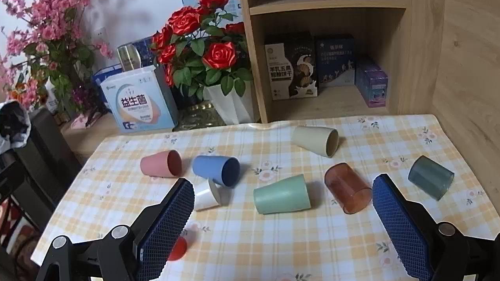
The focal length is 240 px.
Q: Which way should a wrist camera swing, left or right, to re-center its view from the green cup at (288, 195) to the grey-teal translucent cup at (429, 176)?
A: right
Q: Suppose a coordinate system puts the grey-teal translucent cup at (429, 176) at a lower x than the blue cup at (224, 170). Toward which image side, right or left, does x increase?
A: left
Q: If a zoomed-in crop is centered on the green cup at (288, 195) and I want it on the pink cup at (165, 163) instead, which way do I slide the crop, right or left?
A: left
